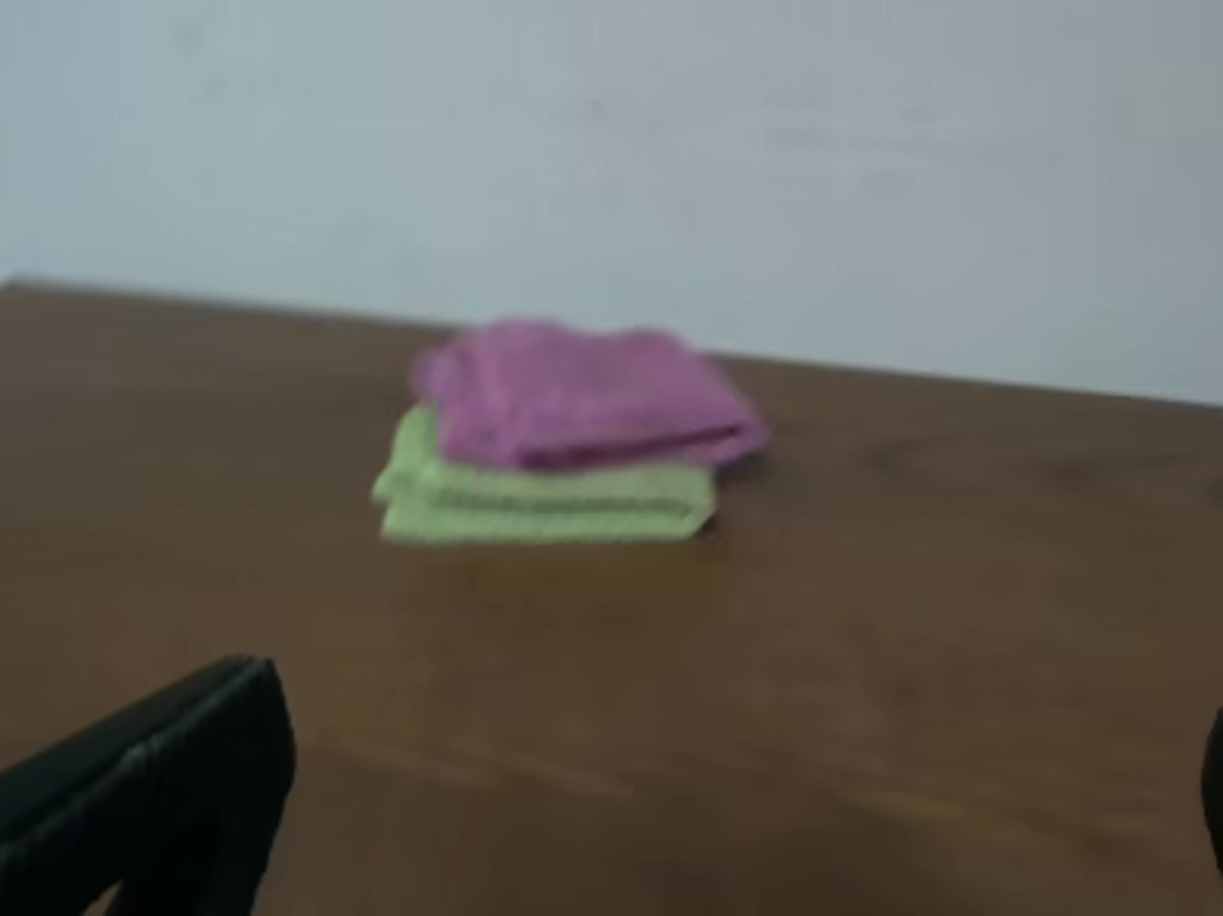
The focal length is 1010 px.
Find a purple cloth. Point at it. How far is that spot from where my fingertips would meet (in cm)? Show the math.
Where the fingertips would meet: pixel (731, 716), depth ≈ 9.5 cm
Purple cloth: pixel (558, 400), depth ≈ 49.2 cm
Forward = object depth - fingertip depth = 49.2 - 9.5 = 39.7 cm
Right of the fingertips ≈ -8.8 cm
Down from the fingertips ≈ -1.4 cm
Total distance = √(forward² + right² + down²) = √(39.7² + (-8.8)² + (-1.4)²) = 40.7 cm
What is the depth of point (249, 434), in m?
0.572
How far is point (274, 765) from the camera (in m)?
0.094
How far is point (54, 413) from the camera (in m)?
0.577
